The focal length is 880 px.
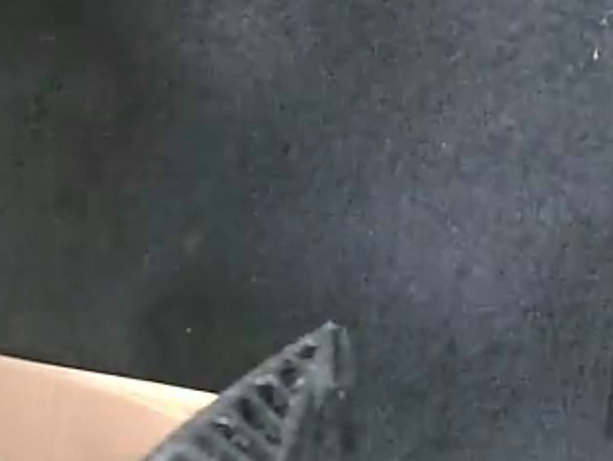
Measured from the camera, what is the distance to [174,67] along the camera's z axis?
195mm

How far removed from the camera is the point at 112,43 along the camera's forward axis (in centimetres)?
19.8

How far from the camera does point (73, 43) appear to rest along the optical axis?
0.199m

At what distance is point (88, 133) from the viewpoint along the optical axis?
19.5cm

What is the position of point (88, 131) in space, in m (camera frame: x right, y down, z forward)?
(-0.046, -0.021, 0.195)

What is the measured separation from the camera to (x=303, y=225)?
0.185 m

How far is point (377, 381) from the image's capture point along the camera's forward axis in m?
0.178

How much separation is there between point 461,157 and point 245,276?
5.1 centimetres

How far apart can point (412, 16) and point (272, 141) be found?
1.58 inches

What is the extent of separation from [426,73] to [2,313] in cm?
10.1

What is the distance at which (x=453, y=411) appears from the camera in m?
0.174

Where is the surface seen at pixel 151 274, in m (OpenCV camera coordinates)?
(-0.032, 0.009, 0.188)

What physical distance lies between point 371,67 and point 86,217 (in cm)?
6.7

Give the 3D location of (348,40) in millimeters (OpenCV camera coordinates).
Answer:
(9, -41, 190)

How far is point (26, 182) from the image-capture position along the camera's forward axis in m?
0.196

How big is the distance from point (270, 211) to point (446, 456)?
0.201 ft

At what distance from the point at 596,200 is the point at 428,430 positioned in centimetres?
5.8

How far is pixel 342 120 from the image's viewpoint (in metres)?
0.187
